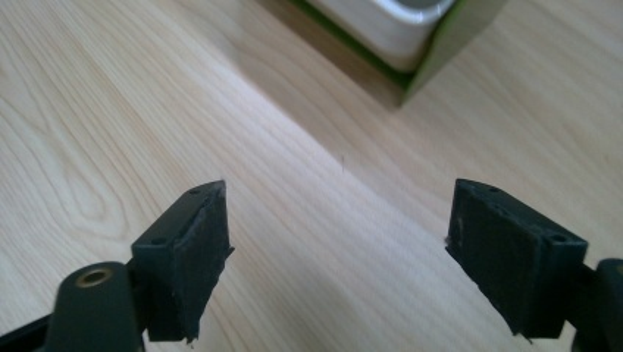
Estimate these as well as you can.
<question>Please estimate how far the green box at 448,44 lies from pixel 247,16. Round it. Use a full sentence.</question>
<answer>Pixel 247,16 lies at a distance from the green box at 448,44 of about 0.14 m.</answer>
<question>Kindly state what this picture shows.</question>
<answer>The picture shows an open black gripper above a pale wood-grain surface, with part of a green and white object at the top edge.</answer>
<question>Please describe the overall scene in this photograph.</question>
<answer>The photograph looks down at a light wood-grain surface, with the two dark jaws of a gripper entering from the lower left and lower right. At the top, part of a green object holding a white, rounded item is visible. The area of the surface between the jaws is empty of any large object.</answer>
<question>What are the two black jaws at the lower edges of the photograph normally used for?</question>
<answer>They are normally used for grasping and holding objects.</answer>
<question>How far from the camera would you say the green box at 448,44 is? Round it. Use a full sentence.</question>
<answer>The z-distance from the camera to the green box at 448,44 is 0.22 m.</answer>
